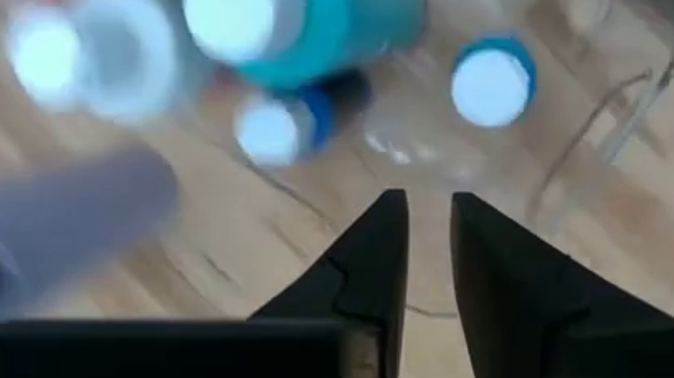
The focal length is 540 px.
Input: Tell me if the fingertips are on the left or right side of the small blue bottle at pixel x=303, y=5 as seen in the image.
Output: right
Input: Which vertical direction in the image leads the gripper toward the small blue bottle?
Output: up
